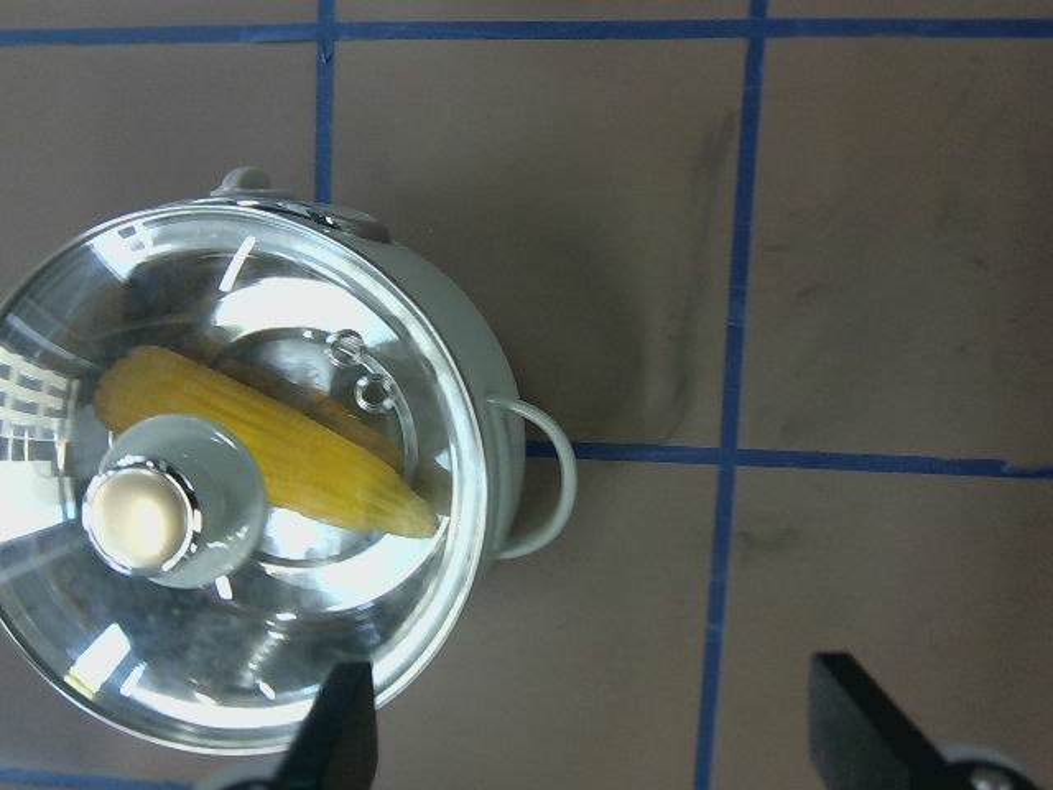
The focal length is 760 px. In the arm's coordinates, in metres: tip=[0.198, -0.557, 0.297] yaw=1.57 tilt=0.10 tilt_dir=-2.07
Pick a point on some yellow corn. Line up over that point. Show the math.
Yellow corn: pixel (320, 476)
Spot straight below the gripper: (597, 472)
Offset right in the picture ≈ -0.130 m
Offset up in the picture ≈ 0.013 m
Picture right, in the arm's axes = (cos(yaw), sin(yaw)) = (cos(1.57), sin(1.57)) = (0.001, 1.000)
Picture up, in the arm's axes = (-sin(yaw), cos(yaw)) = (-1.000, 0.001)
Move = offset right × picture right + offset up × picture up = -0.130 × (0.001, 1.000) + 0.013 × (-1.000, 0.001) = (-0.013, -0.130) m
Goal = tip + move = (0.198, -0.557) + (-0.013, -0.130) = (0.185, -0.687) m
Length of the move = √((-0.013)² + (-0.130)²) = 0.131 m
Lined up before moving (within 0.02 m)? 0.131 ≥ 0.02, so no
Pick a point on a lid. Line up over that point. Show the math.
Lid: pixel (191, 624)
Spot straight below the gripper: (597, 472)
Offset right in the picture ≈ -0.196 m
Offset up in the picture ≈ -0.059 m
Picture right, in the arm's axes = (cos(yaw), sin(yaw)) = (cos(1.57), sin(1.57)) = (0.001, 1.000)
Picture up, in the arm's axes = (-sin(yaw), cos(yaw)) = (-1.000, 0.001)
Move = offset right × picture right + offset up × picture up = -0.196 × (0.001, 1.000) + (-0.059) × (-1.000, 0.001) = (0.059, -0.196) m
Goal = tip + move = (0.198, -0.557) + (0.059, -0.196) = (0.257, -0.753) m
Length of the move = √(0.059² + (-0.196)²) = 0.205 m
Lined up before moving (within 0.02 m)? 0.205 ≥ 0.02, so no
